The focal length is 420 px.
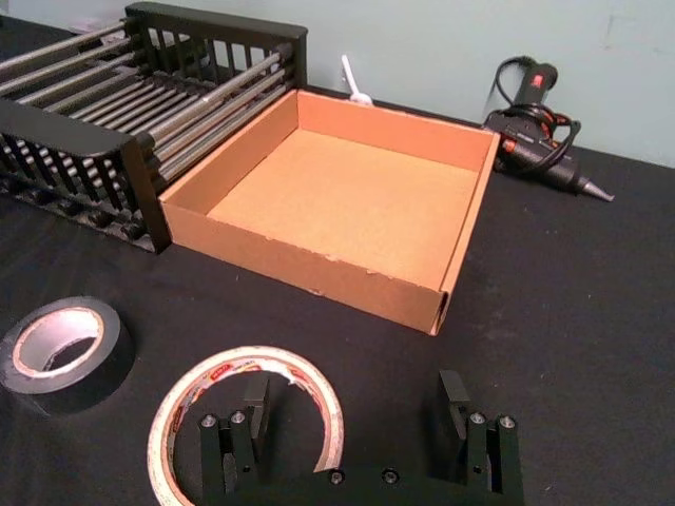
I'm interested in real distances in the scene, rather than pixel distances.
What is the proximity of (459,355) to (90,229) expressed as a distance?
28.0 centimetres

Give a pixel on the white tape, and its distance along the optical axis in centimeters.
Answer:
(173, 416), 20.3 centimeters

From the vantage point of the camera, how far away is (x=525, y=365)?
235 millimetres

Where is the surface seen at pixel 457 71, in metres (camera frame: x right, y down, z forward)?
(0.123, -0.198, 0.435)

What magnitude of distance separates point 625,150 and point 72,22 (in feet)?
2.595

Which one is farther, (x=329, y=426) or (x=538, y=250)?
(x=538, y=250)

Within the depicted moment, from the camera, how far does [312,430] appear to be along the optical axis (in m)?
0.208

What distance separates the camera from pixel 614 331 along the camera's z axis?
25.4 cm

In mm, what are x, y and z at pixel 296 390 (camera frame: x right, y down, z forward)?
(-23, 71, 223)

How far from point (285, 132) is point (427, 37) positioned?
18.1 centimetres

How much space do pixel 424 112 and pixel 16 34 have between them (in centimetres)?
64.6

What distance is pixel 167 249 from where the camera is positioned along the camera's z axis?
29.8cm

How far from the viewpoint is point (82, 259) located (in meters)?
0.289

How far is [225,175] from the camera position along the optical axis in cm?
33.4

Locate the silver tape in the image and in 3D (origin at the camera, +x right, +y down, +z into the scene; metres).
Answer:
(59,347), at (-0.160, 0.050, 0.234)

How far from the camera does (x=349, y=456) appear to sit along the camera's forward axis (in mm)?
198

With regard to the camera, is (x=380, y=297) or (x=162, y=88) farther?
(x=162, y=88)

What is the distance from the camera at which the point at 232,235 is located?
266 millimetres

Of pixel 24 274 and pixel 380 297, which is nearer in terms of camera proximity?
pixel 380 297
